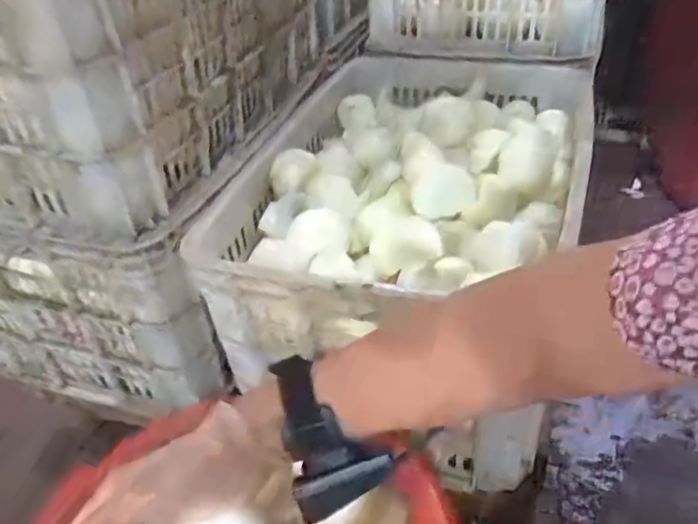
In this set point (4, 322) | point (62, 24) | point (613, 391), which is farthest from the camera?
point (4, 322)

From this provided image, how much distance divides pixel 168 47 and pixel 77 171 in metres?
0.135

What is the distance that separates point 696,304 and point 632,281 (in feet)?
0.113

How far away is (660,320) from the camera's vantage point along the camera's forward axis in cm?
24.9

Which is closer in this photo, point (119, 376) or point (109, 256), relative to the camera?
point (109, 256)

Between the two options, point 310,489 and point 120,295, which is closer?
point 310,489

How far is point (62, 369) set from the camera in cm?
74.1

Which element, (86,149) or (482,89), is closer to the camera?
(86,149)

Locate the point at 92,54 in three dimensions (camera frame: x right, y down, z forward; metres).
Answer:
(-0.198, -0.161, 0.467)

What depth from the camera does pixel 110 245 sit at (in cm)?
56.4

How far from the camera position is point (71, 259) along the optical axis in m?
0.591

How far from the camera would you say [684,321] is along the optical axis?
0.783 ft

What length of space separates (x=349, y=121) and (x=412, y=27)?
0.573 ft

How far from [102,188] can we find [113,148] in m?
0.038

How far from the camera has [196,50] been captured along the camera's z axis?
577 mm

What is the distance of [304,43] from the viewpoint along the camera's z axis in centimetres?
74.7

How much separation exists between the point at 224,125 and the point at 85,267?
0.667 feet

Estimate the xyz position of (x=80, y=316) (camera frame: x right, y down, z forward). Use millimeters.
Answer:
(-292, 59, 657)

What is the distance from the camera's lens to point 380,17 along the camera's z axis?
0.821 m

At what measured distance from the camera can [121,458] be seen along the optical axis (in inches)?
18.76

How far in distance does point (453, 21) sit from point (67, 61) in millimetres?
508

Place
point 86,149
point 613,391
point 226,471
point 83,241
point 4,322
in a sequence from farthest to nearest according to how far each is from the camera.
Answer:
point 4,322 > point 83,241 > point 86,149 > point 226,471 > point 613,391

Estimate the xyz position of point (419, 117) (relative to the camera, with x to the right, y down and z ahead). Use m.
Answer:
(0.084, -0.172, 0.694)
